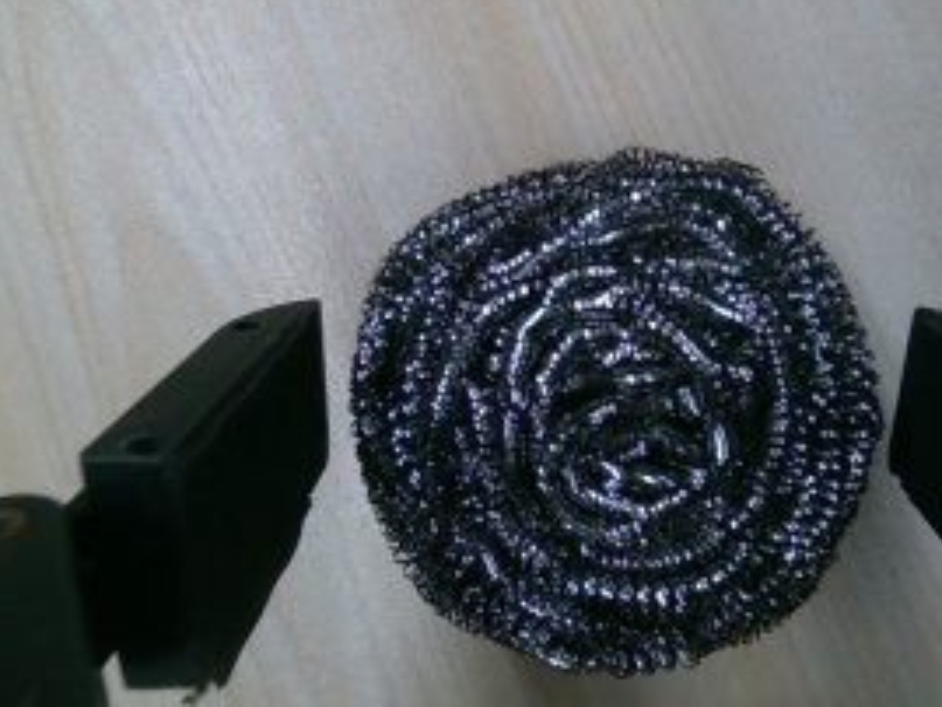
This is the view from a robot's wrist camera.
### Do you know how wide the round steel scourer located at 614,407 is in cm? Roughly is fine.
Around 6 cm across.

